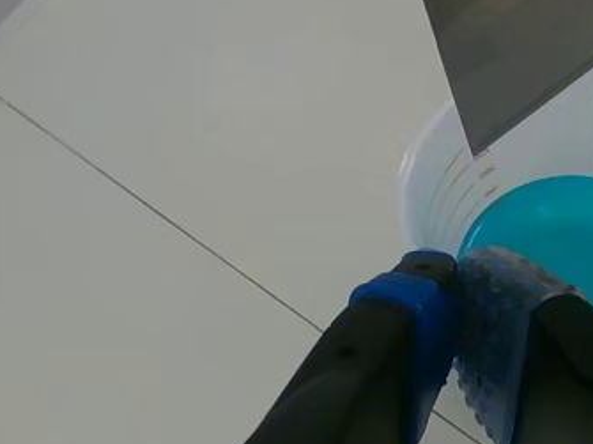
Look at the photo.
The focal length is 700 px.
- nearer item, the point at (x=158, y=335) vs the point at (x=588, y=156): the point at (x=588, y=156)
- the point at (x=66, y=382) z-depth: 32 centimeters
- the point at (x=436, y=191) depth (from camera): 22 centimeters
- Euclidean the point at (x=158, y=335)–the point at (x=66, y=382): 5 centimeters
